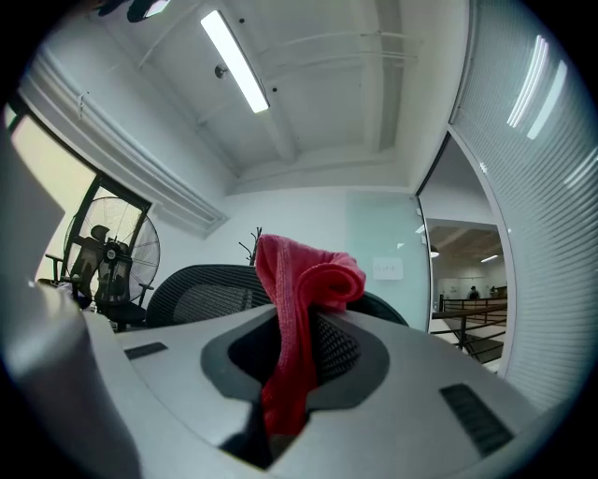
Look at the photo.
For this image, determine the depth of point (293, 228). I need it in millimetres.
About 1787 mm.

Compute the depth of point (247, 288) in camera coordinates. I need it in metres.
About 0.155 m.

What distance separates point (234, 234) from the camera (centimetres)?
About 207.0 cm.

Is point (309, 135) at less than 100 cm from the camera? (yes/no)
No.

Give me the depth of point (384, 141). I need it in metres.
About 1.902 m.

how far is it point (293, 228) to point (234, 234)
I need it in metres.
About 0.988 m.

